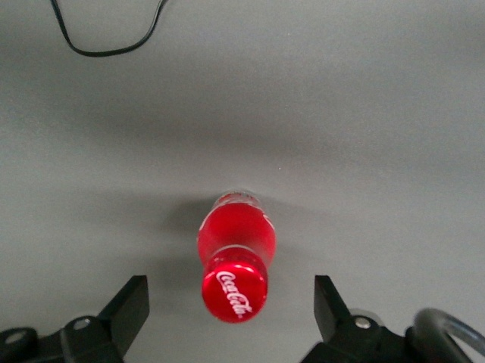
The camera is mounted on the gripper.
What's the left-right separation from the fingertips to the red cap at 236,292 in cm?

0.6 cm right

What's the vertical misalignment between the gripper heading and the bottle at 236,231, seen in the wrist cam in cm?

3.0 cm up

